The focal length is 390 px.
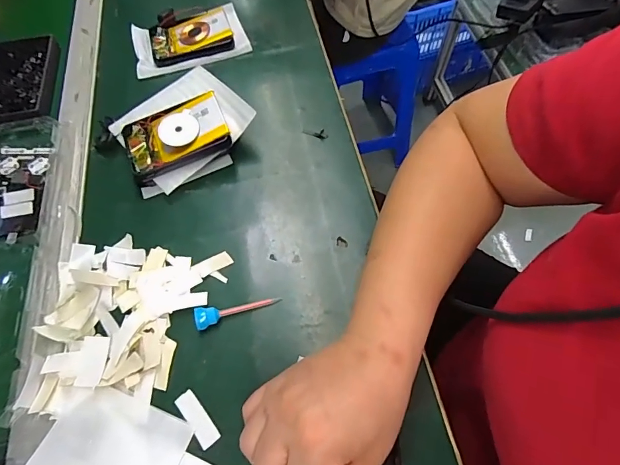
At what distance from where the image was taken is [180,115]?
407 mm

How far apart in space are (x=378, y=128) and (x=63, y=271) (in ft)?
4.20

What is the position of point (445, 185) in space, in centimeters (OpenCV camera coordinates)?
(10.3, -3.6, 30.6)

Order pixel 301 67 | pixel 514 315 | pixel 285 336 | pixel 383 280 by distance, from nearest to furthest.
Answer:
1. pixel 514 315
2. pixel 383 280
3. pixel 285 336
4. pixel 301 67

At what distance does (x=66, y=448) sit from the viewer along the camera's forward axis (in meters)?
0.29

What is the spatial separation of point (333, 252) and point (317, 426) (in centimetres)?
17.6

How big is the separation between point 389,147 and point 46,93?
929mm

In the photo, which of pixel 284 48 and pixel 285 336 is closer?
pixel 285 336

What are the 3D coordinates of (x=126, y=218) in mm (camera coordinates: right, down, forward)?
(-188, -15, 396)

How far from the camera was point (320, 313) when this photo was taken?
1.134 ft

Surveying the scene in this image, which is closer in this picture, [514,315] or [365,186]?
[514,315]

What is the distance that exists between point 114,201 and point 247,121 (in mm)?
164

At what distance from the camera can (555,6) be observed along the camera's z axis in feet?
3.06

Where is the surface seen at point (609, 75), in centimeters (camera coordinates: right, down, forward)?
(15.7, -8.3, 21.5)

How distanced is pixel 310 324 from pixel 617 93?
25.5 cm

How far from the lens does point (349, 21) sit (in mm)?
867

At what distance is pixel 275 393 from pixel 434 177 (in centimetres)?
19.6

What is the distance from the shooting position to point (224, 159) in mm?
424

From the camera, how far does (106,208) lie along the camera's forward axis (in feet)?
1.33

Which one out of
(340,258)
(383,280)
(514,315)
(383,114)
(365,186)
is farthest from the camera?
(383,114)

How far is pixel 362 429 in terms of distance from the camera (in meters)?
0.23

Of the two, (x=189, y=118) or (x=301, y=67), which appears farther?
(x=301, y=67)

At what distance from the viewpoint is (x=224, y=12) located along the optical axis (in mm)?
537
